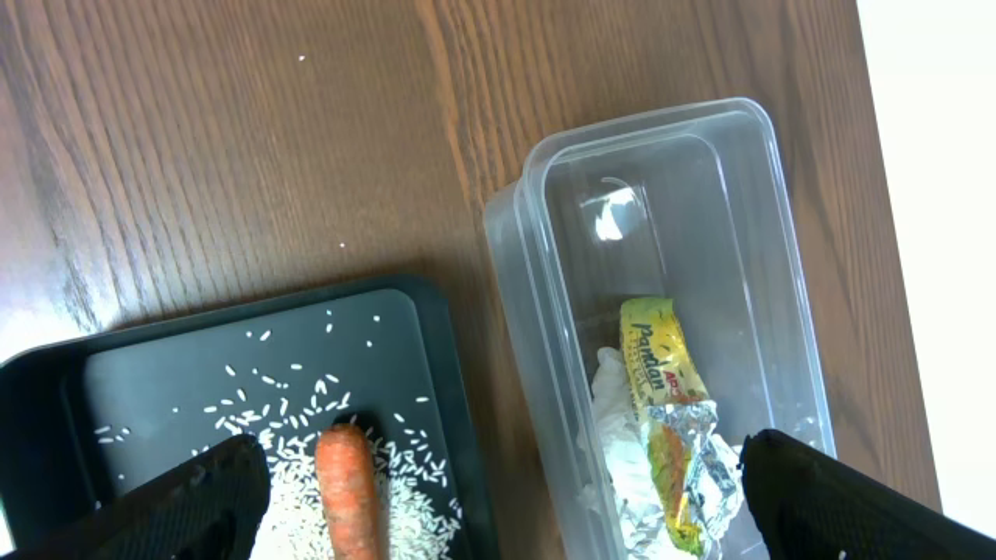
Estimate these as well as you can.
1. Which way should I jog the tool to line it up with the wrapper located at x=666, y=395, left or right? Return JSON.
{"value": "right"}
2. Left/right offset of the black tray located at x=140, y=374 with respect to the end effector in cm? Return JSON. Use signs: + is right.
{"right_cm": -17.5}
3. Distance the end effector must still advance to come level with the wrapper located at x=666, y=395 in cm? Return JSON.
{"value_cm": 17.2}
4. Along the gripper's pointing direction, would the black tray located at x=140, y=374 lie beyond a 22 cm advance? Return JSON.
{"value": false}
